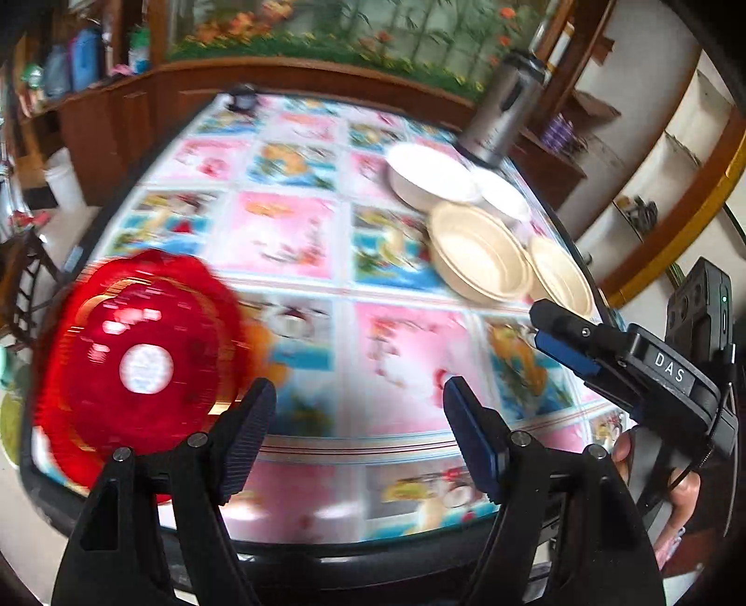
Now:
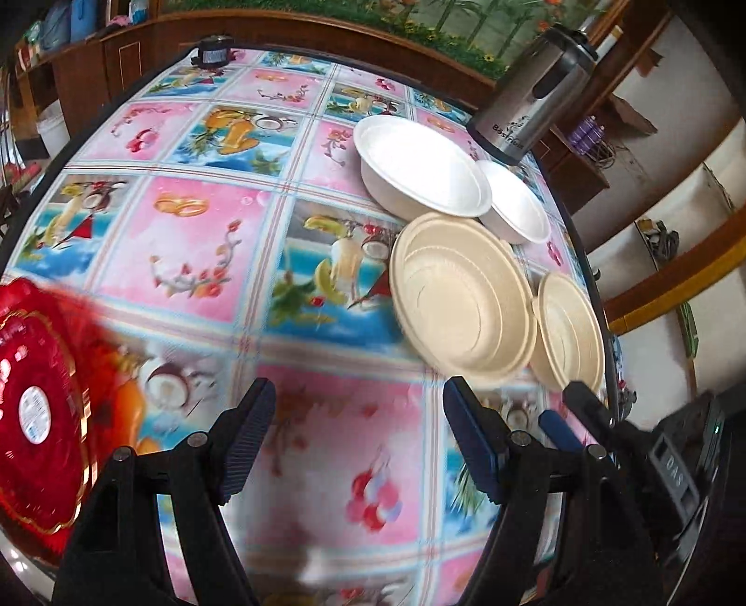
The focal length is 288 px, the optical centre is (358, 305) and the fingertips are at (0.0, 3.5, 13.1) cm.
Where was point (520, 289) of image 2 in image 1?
[514, 248]
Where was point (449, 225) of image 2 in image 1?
[459, 212]
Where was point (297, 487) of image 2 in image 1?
[397, 382]
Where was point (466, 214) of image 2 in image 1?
[469, 201]
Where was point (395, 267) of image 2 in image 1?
[434, 236]
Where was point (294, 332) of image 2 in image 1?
[375, 283]
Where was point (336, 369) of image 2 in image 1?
[408, 304]
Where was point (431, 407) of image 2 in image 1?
[473, 327]
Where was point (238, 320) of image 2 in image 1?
[336, 277]
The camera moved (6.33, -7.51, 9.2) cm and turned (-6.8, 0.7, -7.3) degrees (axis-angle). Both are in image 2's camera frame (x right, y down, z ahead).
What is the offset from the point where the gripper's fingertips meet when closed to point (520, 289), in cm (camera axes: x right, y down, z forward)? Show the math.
In image 1: (514, 248)
Lens distortion: too large to triangulate
Depth ≈ 23.5 cm
Right of the camera ≈ 14.9 cm
Down from the camera ≈ -1.5 cm
Offset = (right, down, depth) - fingertips = (14.9, -1.5, 23.5) - (0.0, 3.5, 13.1) = (14.9, -5.0, 10.4) cm
Is that point where the fingertips would close? no
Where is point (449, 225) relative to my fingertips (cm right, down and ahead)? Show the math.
In image 1: (459, 212)
Lens distortion: too large to triangulate
Depth ≈ 23.2 cm
Right of the camera ≈ 7.8 cm
Down from the camera ≈ -6.9 cm
Offset = (right, down, depth) - fingertips = (7.8, -6.9, 23.2) - (0.0, 3.5, 13.1) = (7.8, -10.4, 10.1) cm
Is that point where the fingertips would close? no
